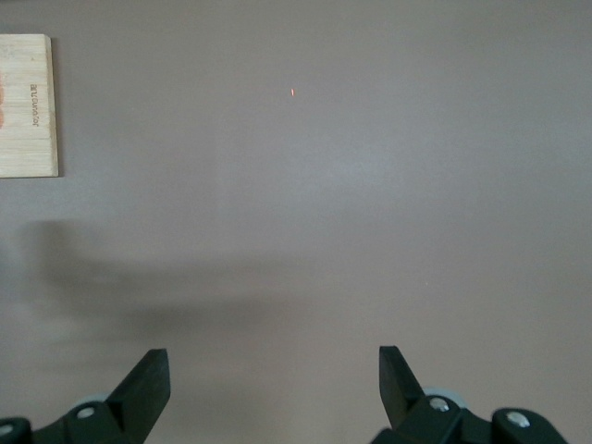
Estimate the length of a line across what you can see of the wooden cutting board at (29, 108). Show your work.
Actual span ≈ 23.7 cm
Opposite edges: (29, 34), (29, 176)
Span in pixels = 176 - 34 = 142 px
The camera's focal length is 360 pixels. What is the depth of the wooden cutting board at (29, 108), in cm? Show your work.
Distance = focal length * actual span / span in pixels = 360 * 23.7 / 142 = 60.1 cm
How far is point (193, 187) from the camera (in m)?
0.627
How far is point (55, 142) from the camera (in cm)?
61.7
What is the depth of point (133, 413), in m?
0.119
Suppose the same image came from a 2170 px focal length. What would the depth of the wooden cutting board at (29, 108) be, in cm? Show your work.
Distance = focal length * actual span / span in pixels = 2170 * 23.7 / 142 = 362.2 cm
